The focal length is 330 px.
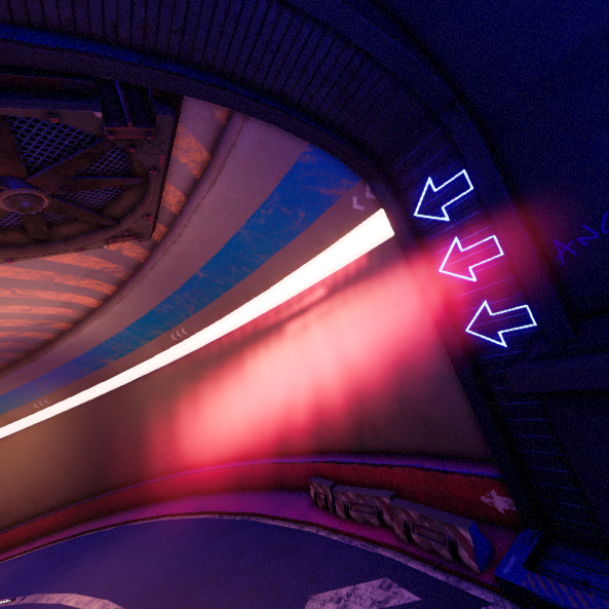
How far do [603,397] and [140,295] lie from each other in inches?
637

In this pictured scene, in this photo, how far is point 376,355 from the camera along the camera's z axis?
34.3ft

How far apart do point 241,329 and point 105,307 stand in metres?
7.13

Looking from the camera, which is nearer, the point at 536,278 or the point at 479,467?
the point at 536,278

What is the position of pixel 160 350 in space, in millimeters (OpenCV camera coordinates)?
(-8368, 2706, 19259)

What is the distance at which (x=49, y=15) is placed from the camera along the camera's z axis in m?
4.62

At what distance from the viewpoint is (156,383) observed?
20.5 metres

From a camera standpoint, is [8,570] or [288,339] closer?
[288,339]

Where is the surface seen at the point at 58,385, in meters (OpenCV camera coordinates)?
(-17.06, 5.64, 22.97)

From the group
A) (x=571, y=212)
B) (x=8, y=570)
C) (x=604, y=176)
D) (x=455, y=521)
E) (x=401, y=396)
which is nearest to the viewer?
(x=604, y=176)

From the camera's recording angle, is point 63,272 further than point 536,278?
Yes

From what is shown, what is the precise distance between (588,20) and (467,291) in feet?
14.5

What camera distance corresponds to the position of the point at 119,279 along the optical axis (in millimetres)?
14796

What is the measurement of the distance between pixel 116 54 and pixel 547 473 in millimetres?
10922

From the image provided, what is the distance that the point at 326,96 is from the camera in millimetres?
6529

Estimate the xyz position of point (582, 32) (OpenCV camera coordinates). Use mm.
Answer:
(3919, -3827, 4600)

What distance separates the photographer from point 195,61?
5.76m

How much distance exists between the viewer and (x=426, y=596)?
7.02m

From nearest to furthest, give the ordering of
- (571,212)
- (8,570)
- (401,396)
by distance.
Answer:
1. (571,212)
2. (401,396)
3. (8,570)

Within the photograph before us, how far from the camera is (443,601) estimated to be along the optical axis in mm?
6758

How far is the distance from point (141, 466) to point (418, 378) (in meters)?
20.6

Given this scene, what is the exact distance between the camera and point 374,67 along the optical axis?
593cm

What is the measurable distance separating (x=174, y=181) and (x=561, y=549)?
502 inches
